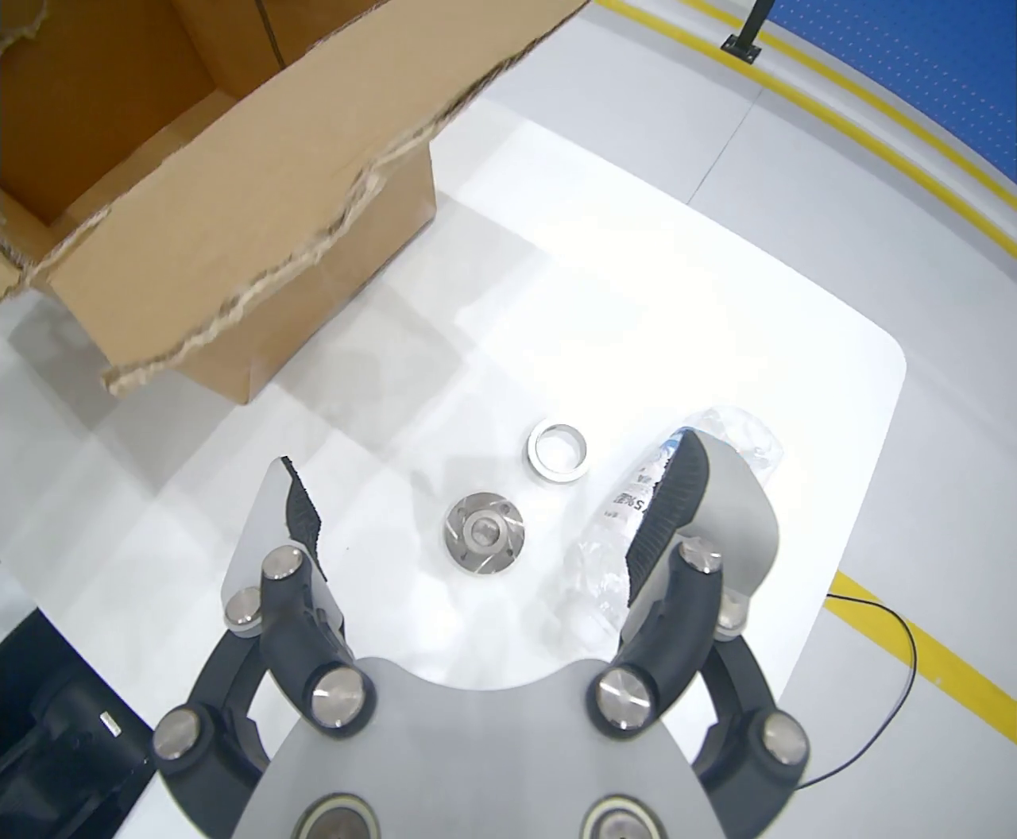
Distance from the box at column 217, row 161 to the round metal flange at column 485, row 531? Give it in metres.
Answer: Somewhere around 0.245 metres.
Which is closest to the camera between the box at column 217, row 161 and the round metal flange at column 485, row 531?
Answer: It's the box.
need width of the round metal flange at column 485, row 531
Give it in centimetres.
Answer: roughly 5.5 centimetres
